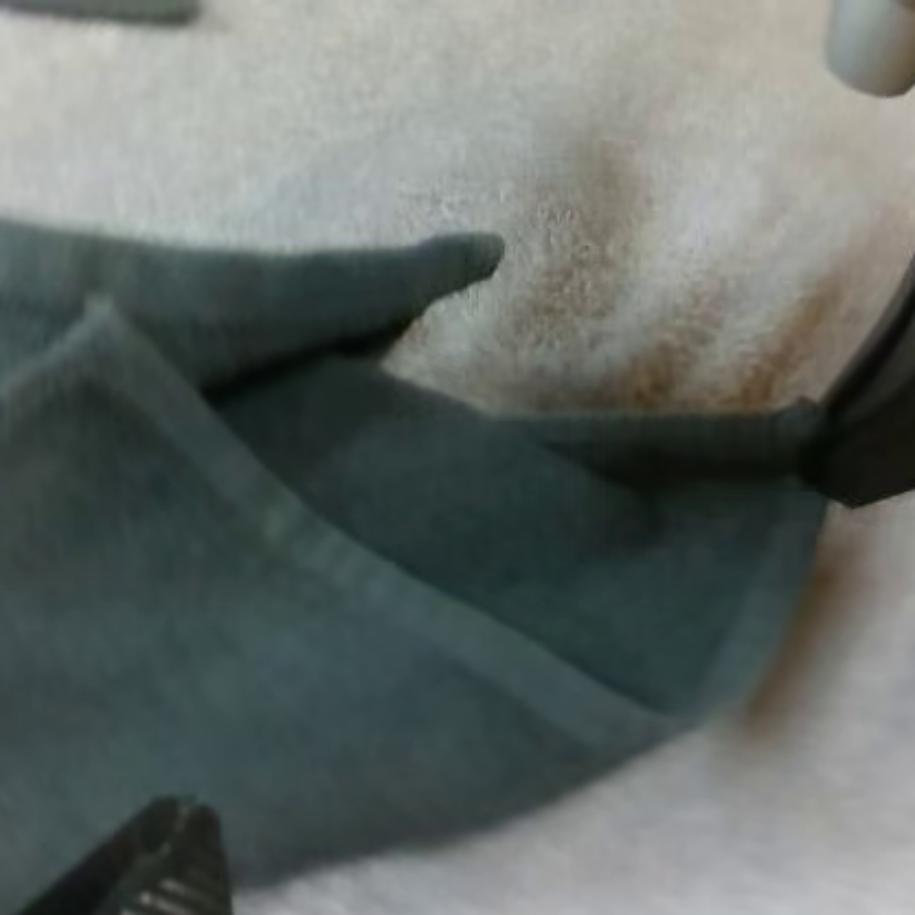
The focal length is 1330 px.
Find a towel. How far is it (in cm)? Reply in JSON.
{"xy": [270, 637], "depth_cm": 32.6}
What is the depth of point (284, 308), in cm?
35.3
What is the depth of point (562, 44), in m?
0.46
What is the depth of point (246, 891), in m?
0.31
